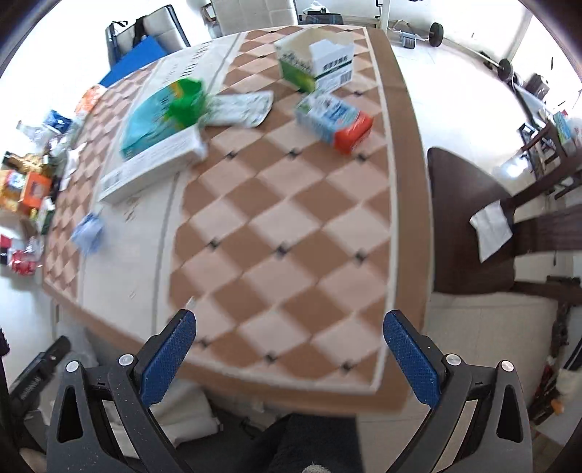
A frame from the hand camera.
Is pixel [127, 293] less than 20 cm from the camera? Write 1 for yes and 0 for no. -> 0
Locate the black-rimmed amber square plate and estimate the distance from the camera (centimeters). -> I can't find the black-rimmed amber square plate in this picture.
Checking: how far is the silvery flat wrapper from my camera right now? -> 29.8 cm.
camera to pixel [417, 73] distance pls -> That's 107.5 cm.
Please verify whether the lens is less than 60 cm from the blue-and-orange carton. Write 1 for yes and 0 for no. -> 1
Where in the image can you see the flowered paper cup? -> I can't see the flowered paper cup here.
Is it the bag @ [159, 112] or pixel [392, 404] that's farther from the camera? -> The bag @ [159, 112] is farther.
